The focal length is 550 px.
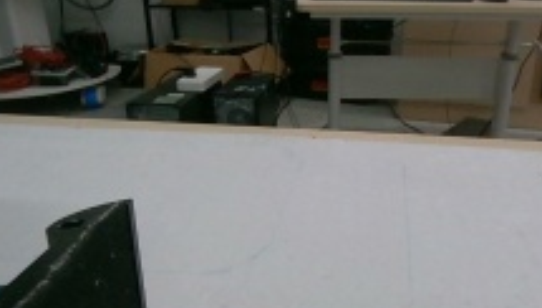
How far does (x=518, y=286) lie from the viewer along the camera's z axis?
23.7cm

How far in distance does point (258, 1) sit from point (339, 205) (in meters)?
2.99

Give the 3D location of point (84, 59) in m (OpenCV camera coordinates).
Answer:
(-1.022, -0.515, 3.193)

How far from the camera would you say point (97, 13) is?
3506 mm

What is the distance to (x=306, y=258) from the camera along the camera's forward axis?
26.8 cm

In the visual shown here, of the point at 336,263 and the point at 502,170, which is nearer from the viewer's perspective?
the point at 336,263

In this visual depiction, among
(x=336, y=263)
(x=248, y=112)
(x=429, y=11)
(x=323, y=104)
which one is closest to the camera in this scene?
(x=336, y=263)

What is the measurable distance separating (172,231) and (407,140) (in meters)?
0.21

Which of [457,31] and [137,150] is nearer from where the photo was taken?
[137,150]

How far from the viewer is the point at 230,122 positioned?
1.88 meters

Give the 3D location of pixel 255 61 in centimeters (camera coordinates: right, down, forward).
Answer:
(-6.7, -45.4, 281.0)

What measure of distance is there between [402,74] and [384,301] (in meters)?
1.74

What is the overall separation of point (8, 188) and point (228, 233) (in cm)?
16.1

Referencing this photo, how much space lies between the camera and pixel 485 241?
0.908 ft

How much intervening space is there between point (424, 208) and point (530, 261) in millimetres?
73

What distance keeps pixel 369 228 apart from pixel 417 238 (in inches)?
1.07

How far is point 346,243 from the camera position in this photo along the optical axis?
281 millimetres

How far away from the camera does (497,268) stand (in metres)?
0.25

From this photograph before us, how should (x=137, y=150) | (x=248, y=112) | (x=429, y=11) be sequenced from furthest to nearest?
(x=248, y=112) → (x=429, y=11) → (x=137, y=150)

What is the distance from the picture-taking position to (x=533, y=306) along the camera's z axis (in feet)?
0.73

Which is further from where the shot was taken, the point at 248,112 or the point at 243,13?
the point at 243,13

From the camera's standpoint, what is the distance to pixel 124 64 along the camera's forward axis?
335.1 cm

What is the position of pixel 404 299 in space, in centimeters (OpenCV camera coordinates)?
(5.9, 6.4, 23.2)
